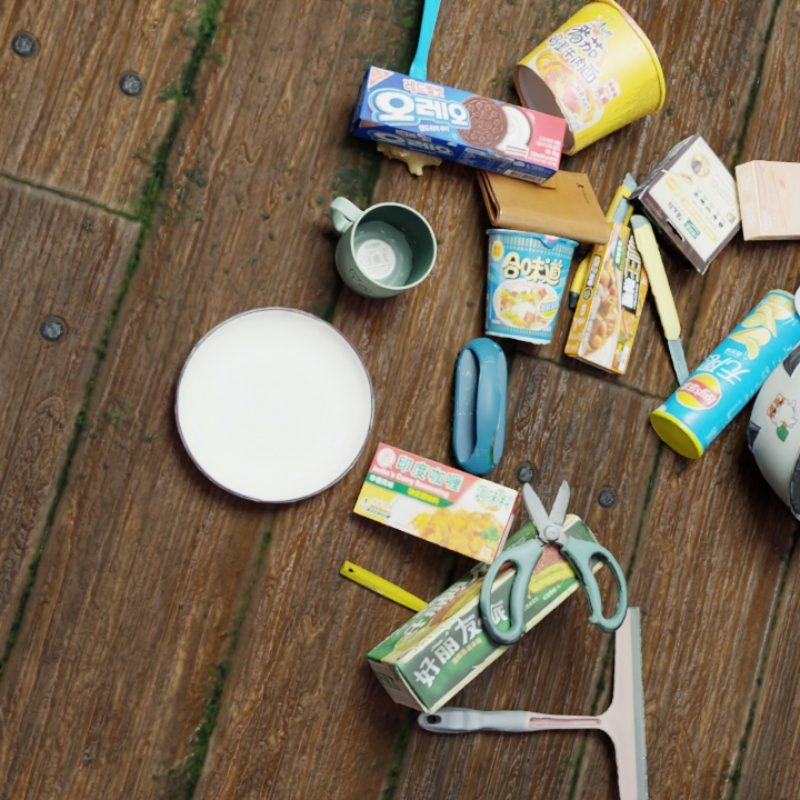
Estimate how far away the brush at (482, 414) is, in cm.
105.8
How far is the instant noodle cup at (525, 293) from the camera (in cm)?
106.8
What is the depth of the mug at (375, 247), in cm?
100.8
